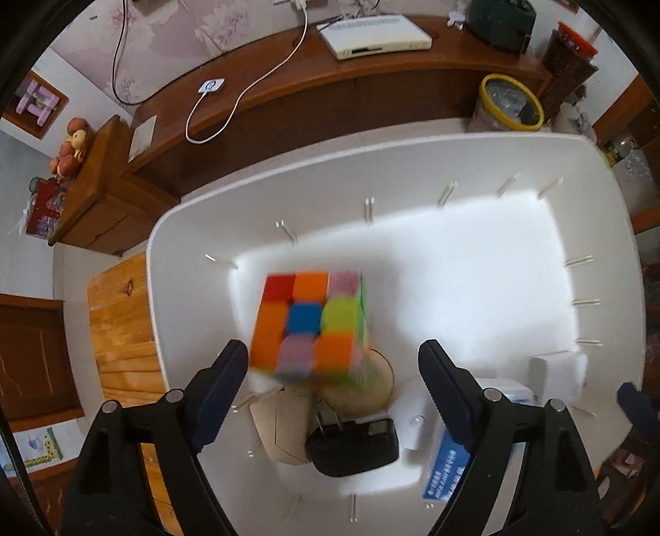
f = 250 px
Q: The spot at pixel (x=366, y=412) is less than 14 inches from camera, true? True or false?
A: true
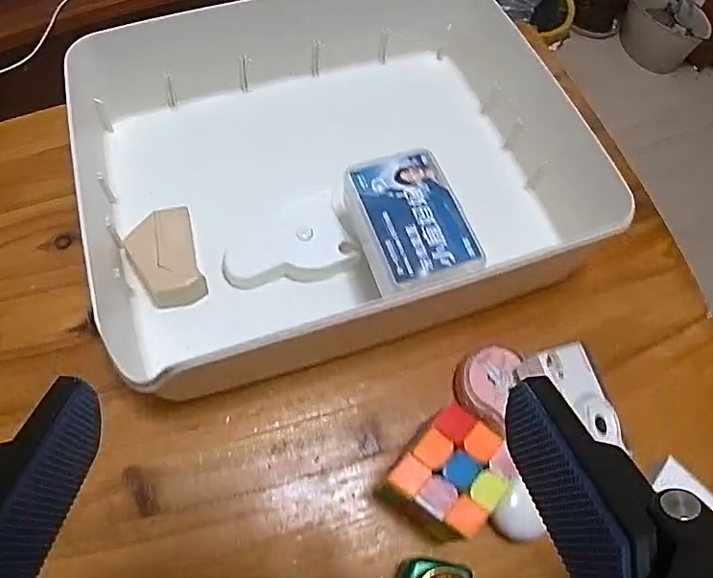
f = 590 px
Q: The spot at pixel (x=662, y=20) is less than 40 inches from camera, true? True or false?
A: false
